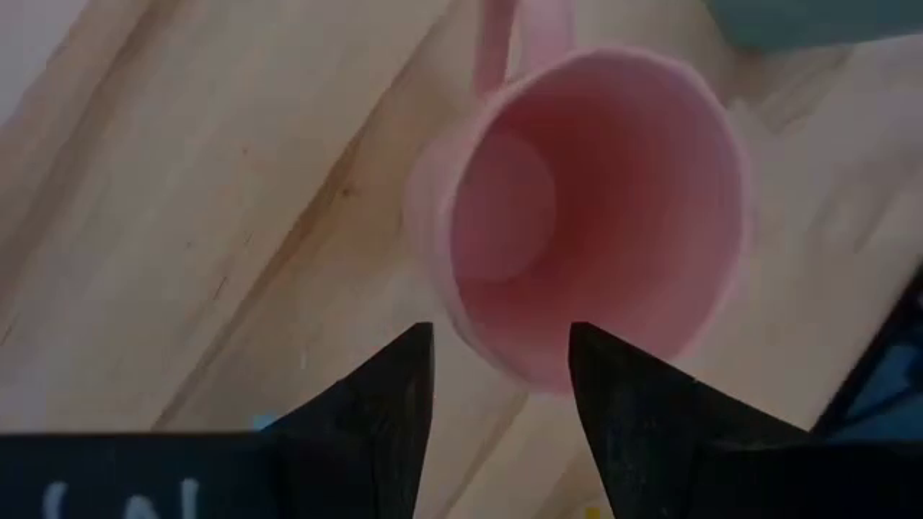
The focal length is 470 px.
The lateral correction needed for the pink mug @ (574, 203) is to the right.
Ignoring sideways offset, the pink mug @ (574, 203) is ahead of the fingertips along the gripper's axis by 10cm.
